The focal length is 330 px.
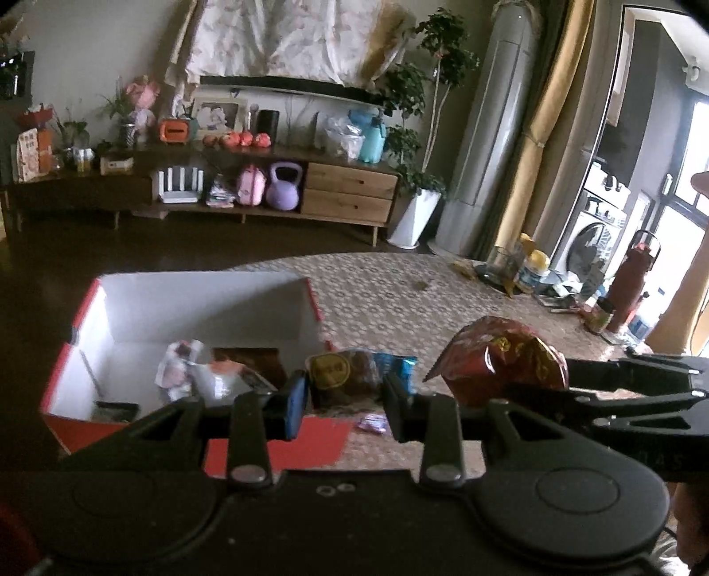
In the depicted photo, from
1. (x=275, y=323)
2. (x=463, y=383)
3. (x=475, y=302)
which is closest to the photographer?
(x=463, y=383)

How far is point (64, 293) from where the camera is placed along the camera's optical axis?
3.548ft

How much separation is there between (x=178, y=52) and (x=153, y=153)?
590mm

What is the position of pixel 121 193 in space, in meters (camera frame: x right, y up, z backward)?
(-1.259, 0.605, -1.451)

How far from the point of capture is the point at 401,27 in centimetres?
140.5

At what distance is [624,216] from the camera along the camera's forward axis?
178.9 cm

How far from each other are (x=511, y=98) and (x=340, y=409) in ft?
6.606

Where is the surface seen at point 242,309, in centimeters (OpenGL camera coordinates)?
(-13.9, -0.9, -42.0)

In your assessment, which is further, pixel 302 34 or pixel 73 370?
pixel 302 34

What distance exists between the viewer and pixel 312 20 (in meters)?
1.275

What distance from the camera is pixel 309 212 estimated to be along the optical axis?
177.3 cm

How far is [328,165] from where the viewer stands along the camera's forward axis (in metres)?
1.624

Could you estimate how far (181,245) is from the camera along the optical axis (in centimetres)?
156.4

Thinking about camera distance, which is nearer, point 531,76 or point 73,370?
point 73,370

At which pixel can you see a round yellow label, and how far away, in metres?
[344, 377], 0.142 metres

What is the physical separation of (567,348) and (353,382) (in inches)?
26.98

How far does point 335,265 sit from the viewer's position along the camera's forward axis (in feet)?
2.255

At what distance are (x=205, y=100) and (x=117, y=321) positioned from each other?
5.846 feet
